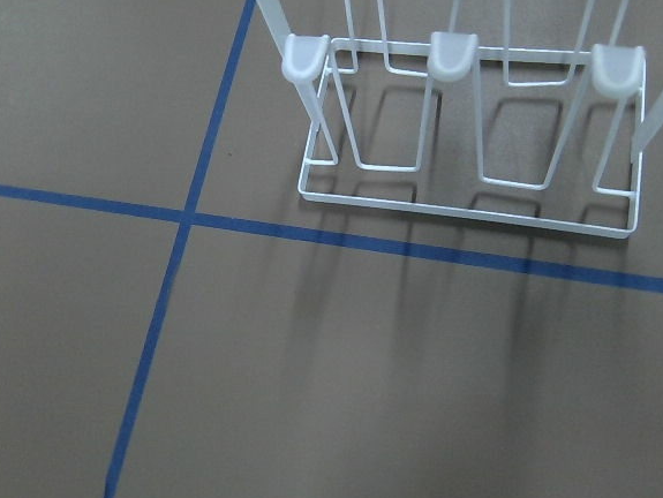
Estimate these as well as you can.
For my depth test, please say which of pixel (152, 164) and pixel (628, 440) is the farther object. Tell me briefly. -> Farther: pixel (152, 164)
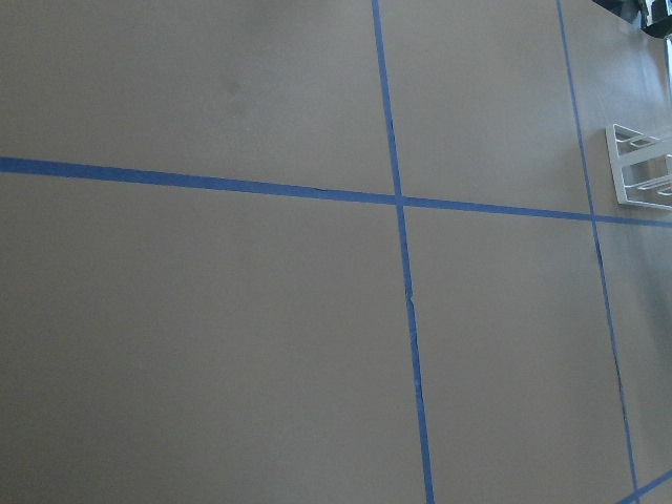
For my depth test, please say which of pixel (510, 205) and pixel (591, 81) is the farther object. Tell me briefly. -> Farther: pixel (591, 81)
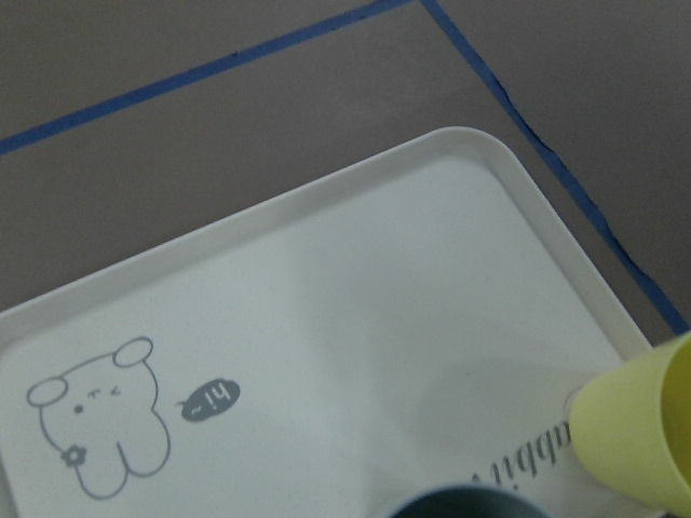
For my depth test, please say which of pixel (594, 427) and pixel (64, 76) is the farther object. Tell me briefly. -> Farther: pixel (64, 76)
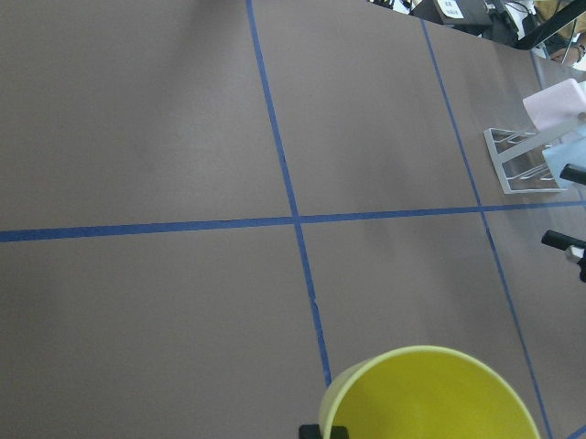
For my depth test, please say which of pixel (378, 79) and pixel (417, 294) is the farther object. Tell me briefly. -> Farther: pixel (378, 79)
